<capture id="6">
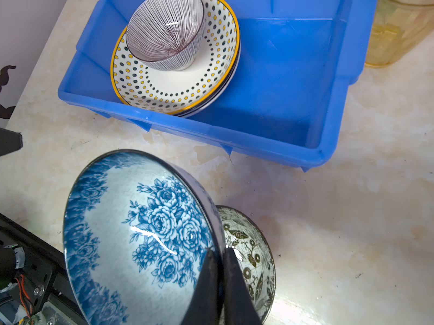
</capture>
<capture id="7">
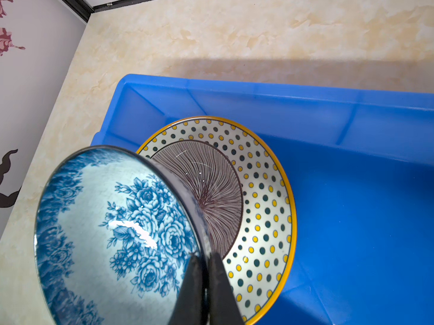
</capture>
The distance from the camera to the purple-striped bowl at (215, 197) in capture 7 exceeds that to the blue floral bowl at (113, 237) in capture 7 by three inches.
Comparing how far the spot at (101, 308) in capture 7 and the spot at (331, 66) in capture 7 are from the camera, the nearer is the spot at (101, 308) in capture 7.
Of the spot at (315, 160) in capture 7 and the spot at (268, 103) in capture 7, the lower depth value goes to the spot at (268, 103) in capture 7.
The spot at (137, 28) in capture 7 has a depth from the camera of sixteen inches.
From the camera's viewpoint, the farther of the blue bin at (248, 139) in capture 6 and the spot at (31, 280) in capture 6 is the spot at (31, 280) in capture 6.
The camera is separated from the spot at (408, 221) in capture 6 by eight inches.
